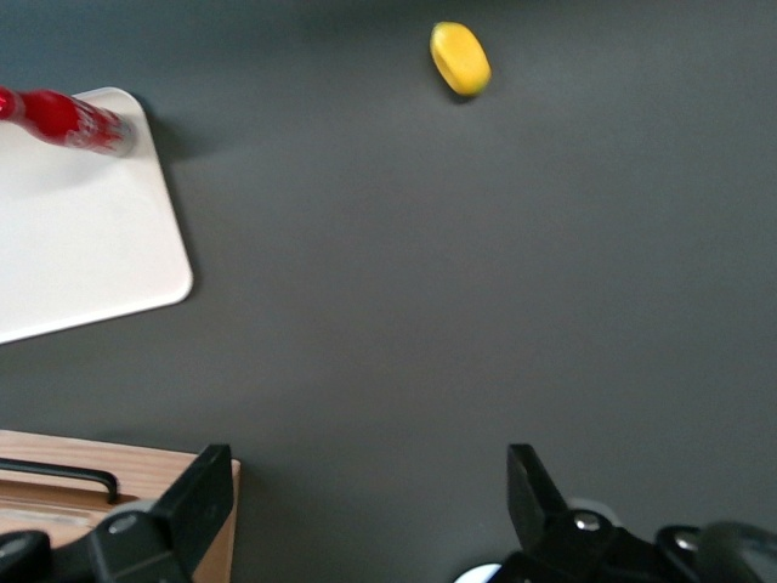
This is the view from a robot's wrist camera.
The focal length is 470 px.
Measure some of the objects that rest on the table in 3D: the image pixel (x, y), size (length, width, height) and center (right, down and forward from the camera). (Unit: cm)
yellow mango: [457, 52]; [8.5, 5.4, 3.4]; [8.1, -26.8, 54.2] cm

